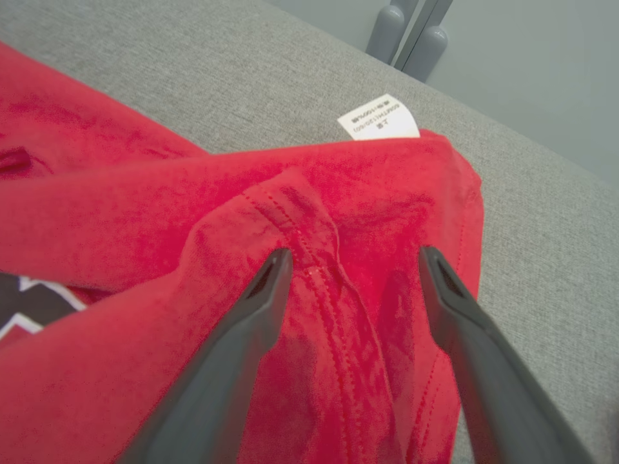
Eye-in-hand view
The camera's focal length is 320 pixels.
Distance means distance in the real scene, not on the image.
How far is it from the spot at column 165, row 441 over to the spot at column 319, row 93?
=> 0.183 m
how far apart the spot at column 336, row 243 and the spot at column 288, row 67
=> 0.140 m
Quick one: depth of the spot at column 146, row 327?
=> 0.083 m
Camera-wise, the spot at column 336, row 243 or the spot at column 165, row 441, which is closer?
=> the spot at column 165, row 441
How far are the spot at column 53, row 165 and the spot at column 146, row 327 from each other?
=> 0.077 m
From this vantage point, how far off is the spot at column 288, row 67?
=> 0.195 m
